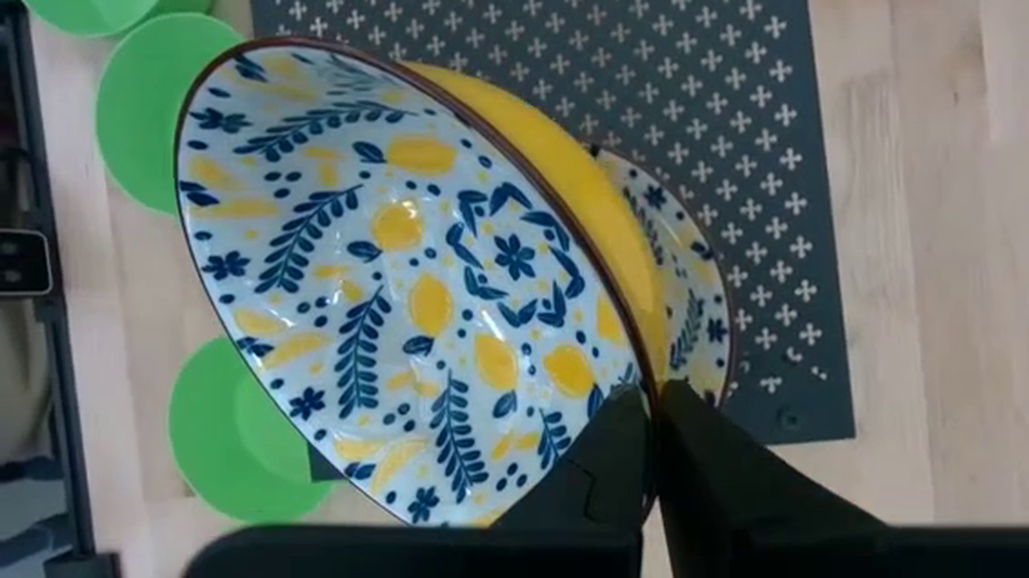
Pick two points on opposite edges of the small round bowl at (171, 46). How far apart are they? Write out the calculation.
True span: about 11.8 cm
Edge pixels: (122, 188), (188, 13)
Span in pixels = sqrt((188 - 122)^2 + (188 - 13)^2) = 187 px
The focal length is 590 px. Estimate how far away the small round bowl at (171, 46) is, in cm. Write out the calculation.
Depth = focal length * true span / span in pixels = 590 * 11.8 / 187 = 37.2 cm
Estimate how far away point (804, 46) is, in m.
0.198
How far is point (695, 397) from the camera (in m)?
0.097
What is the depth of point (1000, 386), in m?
0.324
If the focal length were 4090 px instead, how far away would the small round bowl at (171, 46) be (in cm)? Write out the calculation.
Depth = focal length * true span / span in pixels = 4090 * 11.8 / 187 = 258.1 cm
